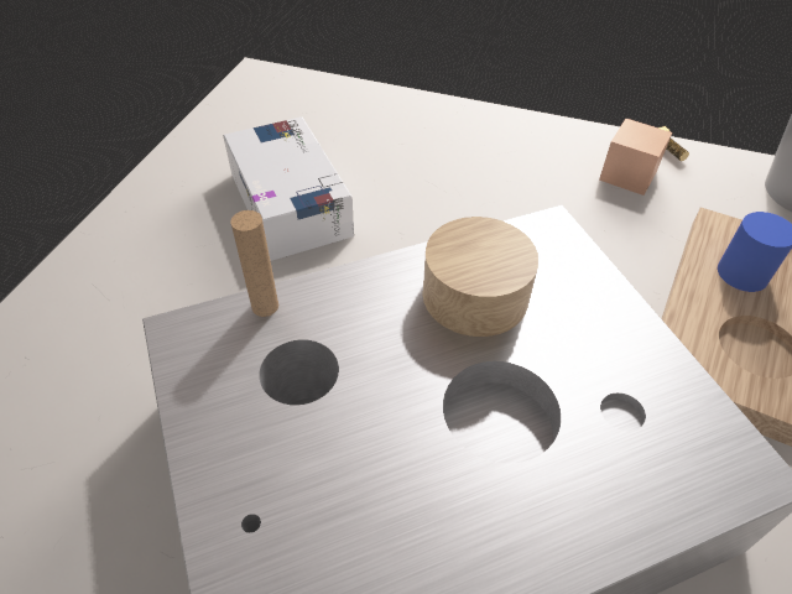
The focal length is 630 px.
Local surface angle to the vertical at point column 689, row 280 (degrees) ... 90 deg
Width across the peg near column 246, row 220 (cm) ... 1.2 centimetres
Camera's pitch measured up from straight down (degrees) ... 42 deg
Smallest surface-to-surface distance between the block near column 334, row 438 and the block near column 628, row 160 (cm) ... 10.7 centimetres
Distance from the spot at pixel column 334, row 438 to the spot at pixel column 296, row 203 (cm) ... 16.7 centimetres
